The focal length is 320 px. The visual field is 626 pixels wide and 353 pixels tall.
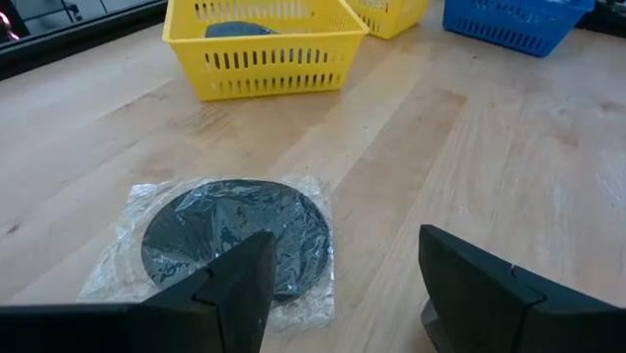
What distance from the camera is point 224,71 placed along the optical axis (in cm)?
24.8

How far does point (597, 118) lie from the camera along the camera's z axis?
287 mm

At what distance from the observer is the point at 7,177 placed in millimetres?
206

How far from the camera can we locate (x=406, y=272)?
17.1 centimetres

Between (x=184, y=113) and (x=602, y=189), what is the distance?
0.319m

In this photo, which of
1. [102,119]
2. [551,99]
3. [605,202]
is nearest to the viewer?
[605,202]

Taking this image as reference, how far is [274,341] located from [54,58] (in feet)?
1.142

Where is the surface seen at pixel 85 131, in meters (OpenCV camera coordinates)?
(-0.173, -0.034, 0.242)

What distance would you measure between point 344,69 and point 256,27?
8.3 centimetres

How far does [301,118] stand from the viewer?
26.5cm

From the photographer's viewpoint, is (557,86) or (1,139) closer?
(1,139)

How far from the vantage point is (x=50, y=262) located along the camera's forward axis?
166mm

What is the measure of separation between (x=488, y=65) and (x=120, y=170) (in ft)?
1.212

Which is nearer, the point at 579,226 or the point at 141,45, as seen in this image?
the point at 579,226

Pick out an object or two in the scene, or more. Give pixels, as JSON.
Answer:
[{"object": "disc", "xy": [234, 241]}]

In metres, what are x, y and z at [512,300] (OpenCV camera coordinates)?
(0.039, 0.024, 0.061)

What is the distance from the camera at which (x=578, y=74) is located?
13.60 inches

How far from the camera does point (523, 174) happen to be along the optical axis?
22.9cm
